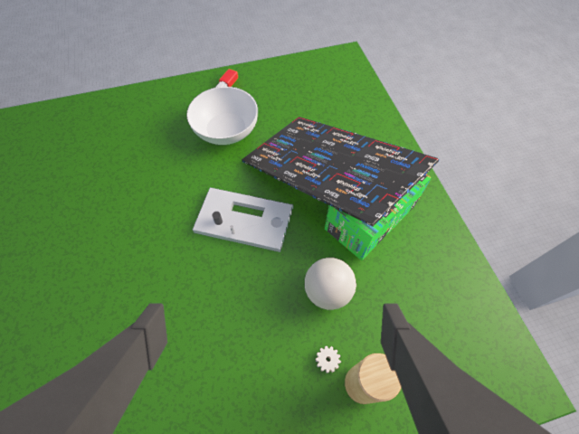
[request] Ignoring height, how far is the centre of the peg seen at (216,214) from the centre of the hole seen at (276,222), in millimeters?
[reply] 74 mm
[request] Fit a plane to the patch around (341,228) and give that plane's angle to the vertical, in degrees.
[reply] 0 degrees
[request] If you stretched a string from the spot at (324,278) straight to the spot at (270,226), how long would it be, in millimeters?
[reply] 114 mm
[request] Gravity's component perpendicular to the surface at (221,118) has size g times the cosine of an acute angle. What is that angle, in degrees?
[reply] 1 degree
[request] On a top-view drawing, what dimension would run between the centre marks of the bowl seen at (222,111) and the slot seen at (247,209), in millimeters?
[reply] 150 mm
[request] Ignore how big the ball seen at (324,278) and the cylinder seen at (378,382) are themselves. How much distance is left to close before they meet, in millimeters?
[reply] 58 mm
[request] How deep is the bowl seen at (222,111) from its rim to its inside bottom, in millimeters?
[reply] 32 mm
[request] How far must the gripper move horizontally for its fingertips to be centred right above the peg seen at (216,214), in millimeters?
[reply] 202 mm
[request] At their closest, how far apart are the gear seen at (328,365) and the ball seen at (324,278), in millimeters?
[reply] 38 mm
